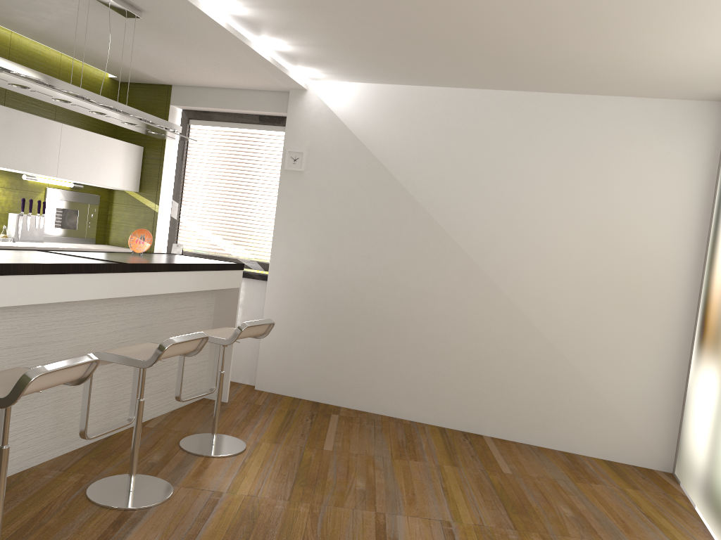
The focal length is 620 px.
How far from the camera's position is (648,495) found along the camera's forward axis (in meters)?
4.11

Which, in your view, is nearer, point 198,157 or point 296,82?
point 296,82

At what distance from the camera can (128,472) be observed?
11.3 ft

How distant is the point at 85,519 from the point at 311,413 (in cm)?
234

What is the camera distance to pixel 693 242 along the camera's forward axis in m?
4.58

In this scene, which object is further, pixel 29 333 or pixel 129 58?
pixel 129 58

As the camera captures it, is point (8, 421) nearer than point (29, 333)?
Yes

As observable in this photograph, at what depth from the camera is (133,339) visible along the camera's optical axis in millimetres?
4082

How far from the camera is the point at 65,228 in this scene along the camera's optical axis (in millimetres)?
5559

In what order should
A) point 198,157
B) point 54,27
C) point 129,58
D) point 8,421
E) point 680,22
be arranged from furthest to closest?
point 198,157 > point 129,58 > point 54,27 > point 680,22 > point 8,421

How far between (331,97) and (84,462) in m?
3.40

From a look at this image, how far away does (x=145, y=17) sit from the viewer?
13.0 ft

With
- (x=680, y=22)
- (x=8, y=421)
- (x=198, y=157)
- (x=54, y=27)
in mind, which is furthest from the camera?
(x=198, y=157)

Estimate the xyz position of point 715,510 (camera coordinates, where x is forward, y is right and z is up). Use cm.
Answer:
(351, 200, -136)

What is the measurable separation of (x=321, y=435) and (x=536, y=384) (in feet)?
5.68

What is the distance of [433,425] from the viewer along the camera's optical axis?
16.8 feet

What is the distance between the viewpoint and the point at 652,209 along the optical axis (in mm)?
4656

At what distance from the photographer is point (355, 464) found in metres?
4.01

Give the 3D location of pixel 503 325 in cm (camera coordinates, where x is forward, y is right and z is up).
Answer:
(496, 113, -44)

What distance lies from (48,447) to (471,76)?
373cm

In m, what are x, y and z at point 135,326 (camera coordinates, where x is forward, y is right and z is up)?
(4.08, -1.47, -0.37)

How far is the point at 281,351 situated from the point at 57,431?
222 centimetres

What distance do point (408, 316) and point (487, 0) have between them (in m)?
2.64
